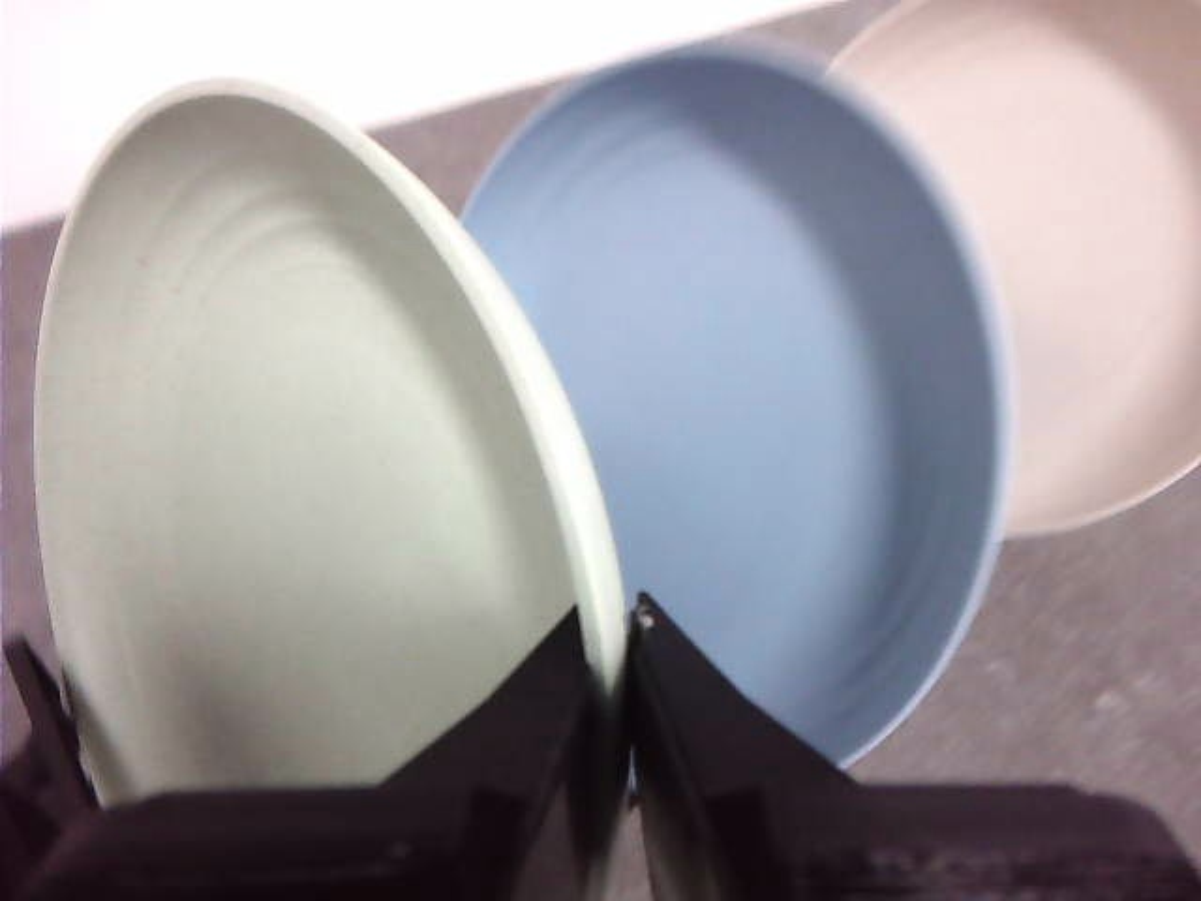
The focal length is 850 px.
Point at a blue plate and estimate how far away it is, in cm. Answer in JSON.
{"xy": [789, 415], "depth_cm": 23.8}
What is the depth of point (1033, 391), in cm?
32.2
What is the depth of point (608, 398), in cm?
28.3
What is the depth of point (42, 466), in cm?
21.9
